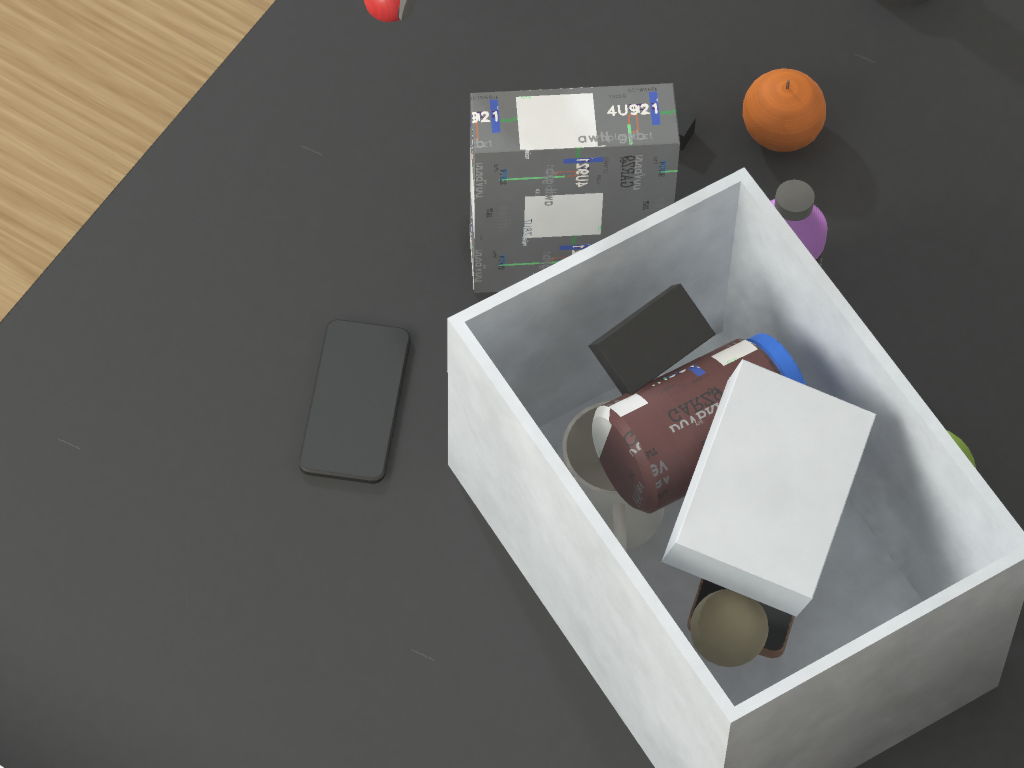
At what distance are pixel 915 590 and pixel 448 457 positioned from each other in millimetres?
377

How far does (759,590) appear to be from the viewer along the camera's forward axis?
8.370 ft

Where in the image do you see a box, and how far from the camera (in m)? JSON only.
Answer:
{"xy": [652, 339], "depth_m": 2.632}

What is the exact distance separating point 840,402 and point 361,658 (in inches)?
16.64

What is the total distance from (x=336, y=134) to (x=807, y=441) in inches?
22.93

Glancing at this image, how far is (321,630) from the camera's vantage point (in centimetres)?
272.0

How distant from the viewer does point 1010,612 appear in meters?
2.59

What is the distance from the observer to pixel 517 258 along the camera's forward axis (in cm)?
283.5

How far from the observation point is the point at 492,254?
2828 mm

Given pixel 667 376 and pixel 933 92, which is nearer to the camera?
pixel 667 376

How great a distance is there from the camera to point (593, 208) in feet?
9.12

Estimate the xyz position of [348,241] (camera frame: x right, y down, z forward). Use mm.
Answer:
(-133, -116, 2900)

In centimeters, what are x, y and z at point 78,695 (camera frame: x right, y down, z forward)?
(-32.8, 23.6, 269.0)

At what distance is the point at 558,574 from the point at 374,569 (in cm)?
16.7

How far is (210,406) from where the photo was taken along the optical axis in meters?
2.82

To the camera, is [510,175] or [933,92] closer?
[510,175]

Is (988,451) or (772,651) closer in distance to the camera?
(772,651)

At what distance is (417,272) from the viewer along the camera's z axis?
2.89 metres
